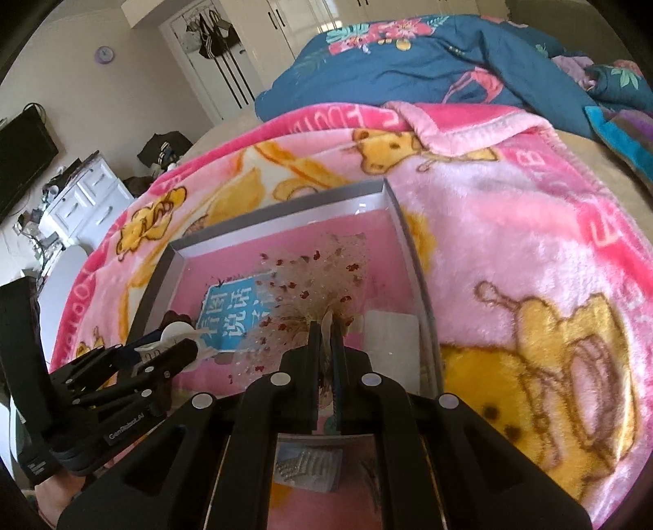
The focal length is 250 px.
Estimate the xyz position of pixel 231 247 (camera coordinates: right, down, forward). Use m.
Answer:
(-0.120, -0.027, 0.307)

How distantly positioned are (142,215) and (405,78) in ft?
2.126

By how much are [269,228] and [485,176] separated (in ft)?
0.865

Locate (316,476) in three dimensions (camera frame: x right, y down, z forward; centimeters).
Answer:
(-0.5, 12.5, 11.1)

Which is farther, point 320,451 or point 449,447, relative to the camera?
point 320,451

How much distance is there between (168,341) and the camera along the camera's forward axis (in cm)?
16.1

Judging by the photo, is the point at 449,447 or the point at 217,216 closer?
the point at 449,447

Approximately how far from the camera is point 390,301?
7.63 inches

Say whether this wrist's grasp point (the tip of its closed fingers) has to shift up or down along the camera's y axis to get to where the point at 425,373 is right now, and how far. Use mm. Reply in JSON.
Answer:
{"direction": "down", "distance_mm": 31}

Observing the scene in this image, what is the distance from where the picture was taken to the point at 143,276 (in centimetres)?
35.0

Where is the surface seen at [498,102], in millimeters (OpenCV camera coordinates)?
(339, -323, 315)

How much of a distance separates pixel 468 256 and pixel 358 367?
15.5cm

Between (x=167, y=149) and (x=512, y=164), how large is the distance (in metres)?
2.221

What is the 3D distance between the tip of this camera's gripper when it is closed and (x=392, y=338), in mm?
54

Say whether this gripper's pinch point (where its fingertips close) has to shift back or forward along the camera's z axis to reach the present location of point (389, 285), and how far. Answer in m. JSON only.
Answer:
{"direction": "forward", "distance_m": 0.074}

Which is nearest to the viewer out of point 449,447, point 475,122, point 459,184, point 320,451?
point 449,447

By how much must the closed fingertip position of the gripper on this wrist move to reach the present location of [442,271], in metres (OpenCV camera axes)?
(0.097, -0.034, 0.063)

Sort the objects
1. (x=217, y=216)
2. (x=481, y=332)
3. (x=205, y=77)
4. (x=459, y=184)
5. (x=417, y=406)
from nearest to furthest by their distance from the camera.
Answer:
(x=417, y=406) < (x=481, y=332) < (x=459, y=184) < (x=217, y=216) < (x=205, y=77)

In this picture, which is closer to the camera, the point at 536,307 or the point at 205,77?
the point at 536,307

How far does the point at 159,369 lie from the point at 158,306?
0.177 meters

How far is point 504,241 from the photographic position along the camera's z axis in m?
0.180

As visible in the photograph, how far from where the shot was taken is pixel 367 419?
0.215 ft

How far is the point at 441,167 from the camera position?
10.17 inches

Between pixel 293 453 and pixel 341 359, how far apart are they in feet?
0.296

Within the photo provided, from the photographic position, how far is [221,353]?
21.0cm

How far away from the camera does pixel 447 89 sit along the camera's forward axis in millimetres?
355

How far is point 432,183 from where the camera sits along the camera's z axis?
247mm
